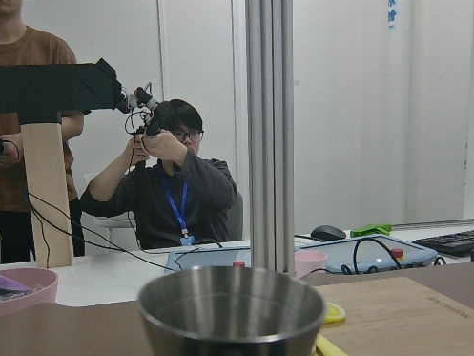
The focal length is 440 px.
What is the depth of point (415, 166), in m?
2.427
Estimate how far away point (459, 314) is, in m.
0.529
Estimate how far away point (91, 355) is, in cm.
51.3
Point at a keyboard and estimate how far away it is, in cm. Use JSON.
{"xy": [459, 242], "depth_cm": 116.1}
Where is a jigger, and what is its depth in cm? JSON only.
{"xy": [213, 354], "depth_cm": 17.7}
